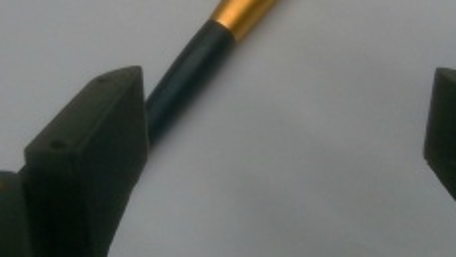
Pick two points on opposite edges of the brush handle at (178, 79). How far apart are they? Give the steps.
Real size ~ 1.6 cm
Edges: (167, 70), (195, 92)
Size in pixels = sqrt((195 - 167)**2 + (92 - 70)**2) = 36 px
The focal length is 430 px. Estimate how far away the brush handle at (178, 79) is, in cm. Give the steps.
Distance from the camera = focal length * real size / size in pixels = 430 * 1.6 / 36 = 19.1 cm
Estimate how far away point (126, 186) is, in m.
0.08
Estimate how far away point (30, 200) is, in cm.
6.7
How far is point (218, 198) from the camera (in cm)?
17.1
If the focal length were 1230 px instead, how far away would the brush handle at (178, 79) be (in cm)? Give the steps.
Distance from the camera = focal length * real size / size in pixels = 1230 * 1.6 / 36 = 54.7 cm
